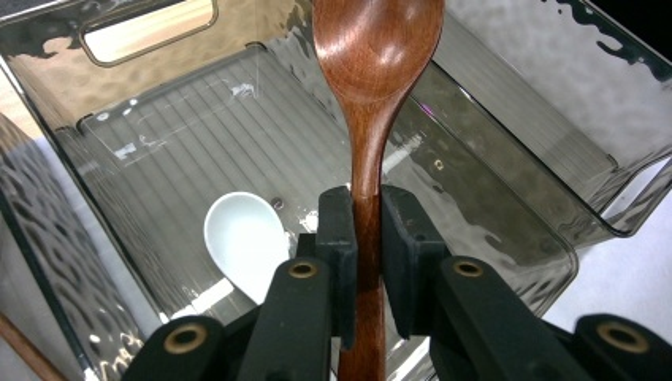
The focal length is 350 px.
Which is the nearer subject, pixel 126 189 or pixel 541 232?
pixel 541 232

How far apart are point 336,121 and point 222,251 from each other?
130 millimetres

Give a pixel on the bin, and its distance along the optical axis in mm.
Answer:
[509,197], 168 mm

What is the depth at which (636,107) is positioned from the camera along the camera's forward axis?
0.837 feet

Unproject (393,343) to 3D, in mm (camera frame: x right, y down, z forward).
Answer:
(34, 89, 200)

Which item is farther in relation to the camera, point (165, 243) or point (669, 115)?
point (669, 115)

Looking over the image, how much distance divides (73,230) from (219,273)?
0.08 metres

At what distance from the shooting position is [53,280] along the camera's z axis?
125 mm

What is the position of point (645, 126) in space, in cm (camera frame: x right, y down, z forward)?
(23.3, -4.8, 25.7)

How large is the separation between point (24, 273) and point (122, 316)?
6.6cm

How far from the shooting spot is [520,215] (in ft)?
0.55

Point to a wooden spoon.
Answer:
(373,72)

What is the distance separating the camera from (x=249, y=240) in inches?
7.63

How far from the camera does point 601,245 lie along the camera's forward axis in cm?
25.2

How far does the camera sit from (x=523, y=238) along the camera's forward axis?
0.575ft

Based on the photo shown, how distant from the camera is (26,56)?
18.2cm

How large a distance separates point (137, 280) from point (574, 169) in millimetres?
310

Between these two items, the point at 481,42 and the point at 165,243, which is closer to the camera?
the point at 165,243

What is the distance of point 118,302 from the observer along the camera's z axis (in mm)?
177
